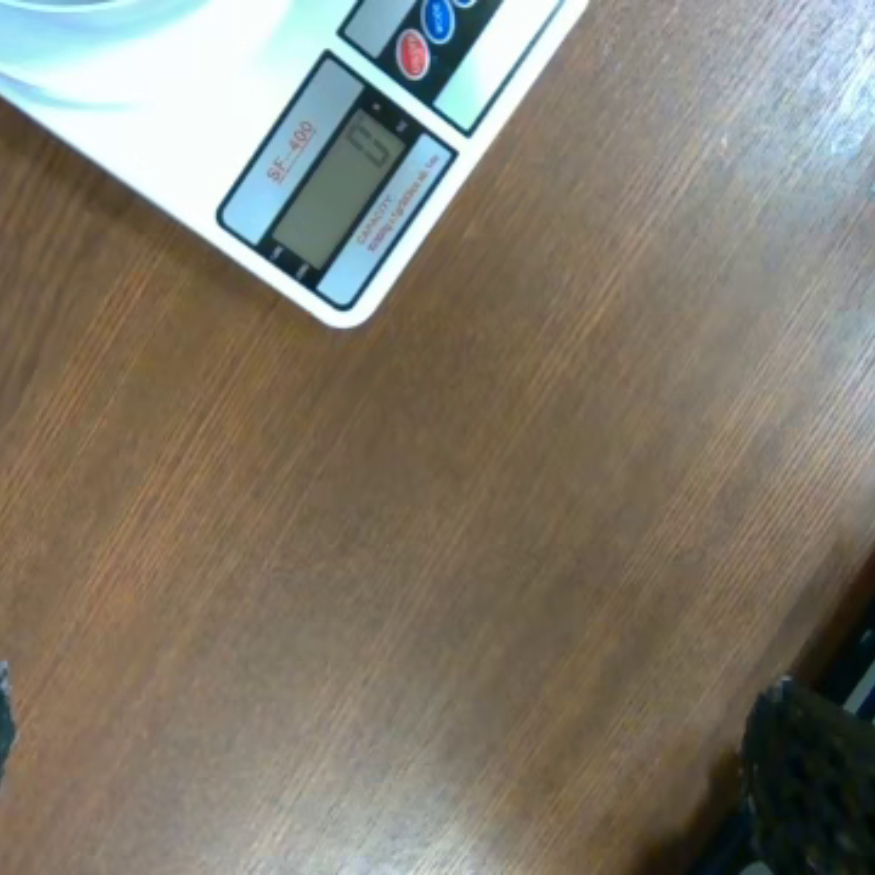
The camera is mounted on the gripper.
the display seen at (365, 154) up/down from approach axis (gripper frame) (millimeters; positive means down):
-41
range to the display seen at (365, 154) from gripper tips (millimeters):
217
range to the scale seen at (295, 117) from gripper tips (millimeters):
221
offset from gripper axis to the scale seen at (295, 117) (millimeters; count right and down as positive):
(-32, -53)
